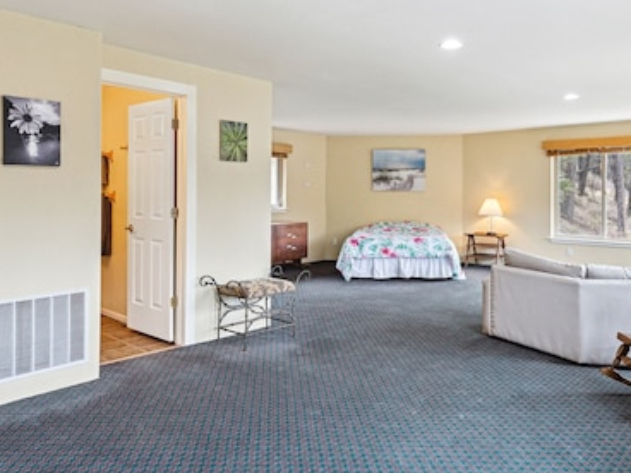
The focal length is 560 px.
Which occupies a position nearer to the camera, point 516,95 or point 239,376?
point 239,376

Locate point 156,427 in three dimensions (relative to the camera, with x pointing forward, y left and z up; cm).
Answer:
(310, 83, -100)

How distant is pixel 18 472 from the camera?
2.67m

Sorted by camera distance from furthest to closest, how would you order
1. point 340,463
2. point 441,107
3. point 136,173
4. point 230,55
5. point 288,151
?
point 288,151
point 441,107
point 136,173
point 230,55
point 340,463

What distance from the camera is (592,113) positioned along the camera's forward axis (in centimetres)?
672

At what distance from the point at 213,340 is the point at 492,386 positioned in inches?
89.9

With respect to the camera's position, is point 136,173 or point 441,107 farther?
point 441,107

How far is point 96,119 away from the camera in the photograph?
3.65 m

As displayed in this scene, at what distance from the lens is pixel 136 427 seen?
3105 millimetres

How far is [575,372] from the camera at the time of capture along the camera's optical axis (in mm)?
3875

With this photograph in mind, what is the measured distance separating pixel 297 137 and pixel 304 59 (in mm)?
5255

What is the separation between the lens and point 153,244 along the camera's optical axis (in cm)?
479

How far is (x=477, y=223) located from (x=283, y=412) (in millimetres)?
6793

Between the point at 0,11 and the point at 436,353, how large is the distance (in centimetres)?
369

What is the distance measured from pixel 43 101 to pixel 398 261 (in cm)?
530

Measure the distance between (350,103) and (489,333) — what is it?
2.96 metres

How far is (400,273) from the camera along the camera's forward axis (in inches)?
305

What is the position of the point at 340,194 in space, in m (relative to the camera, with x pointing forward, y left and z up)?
(9.92, -0.46, 0.77)

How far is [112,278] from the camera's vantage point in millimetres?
5493

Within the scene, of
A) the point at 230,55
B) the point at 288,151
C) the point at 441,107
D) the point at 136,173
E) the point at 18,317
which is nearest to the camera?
the point at 18,317

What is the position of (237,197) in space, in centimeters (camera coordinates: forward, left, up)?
(484, 67, 34)

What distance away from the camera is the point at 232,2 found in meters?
2.91

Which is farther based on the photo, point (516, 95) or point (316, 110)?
point (316, 110)
